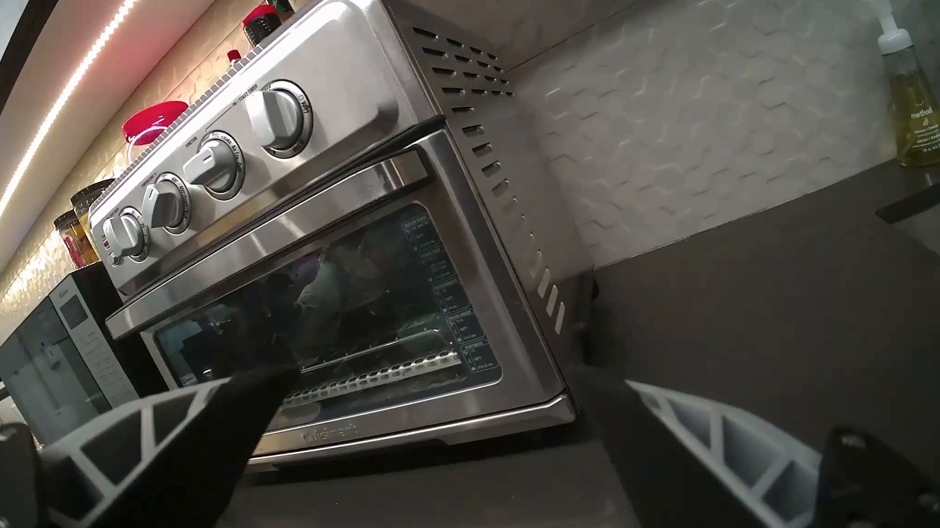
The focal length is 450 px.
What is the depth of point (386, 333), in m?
0.33
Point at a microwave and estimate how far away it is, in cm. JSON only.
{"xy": [65, 374], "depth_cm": 53.0}
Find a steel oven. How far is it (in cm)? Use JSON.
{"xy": [420, 280], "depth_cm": 29.8}
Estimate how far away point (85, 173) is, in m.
1.01
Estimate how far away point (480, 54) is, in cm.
44.4
